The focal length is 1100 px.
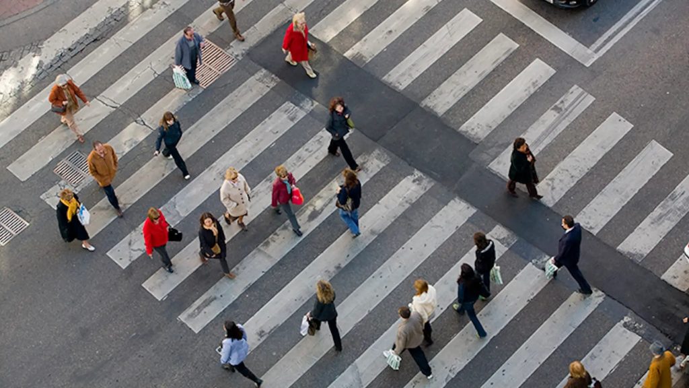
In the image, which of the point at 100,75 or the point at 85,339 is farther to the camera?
the point at 100,75

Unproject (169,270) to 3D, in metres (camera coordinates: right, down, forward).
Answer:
(-3.06, 1.33, 19.19)

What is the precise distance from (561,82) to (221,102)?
21.6 ft

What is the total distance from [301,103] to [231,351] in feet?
20.8

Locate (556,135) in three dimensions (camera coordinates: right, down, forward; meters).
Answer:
(3.96, -1.09, 20.53)

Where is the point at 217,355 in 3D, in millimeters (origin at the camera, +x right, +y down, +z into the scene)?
(-2105, 2675, 18250)

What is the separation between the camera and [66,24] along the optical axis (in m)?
22.6

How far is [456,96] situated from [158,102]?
5784mm

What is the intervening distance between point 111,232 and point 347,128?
4627 mm

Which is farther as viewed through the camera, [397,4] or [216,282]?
[397,4]

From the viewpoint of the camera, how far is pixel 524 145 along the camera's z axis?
1872cm

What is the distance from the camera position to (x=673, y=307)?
1841 cm

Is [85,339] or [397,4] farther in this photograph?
[397,4]

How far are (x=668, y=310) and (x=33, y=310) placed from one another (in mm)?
10778

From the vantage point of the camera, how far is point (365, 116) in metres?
21.0

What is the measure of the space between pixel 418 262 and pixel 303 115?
3943mm

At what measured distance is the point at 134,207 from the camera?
20031 millimetres

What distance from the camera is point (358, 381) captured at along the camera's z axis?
17797mm

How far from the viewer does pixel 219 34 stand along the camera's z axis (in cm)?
2234

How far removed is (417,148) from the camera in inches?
806

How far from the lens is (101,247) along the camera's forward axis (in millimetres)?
19562
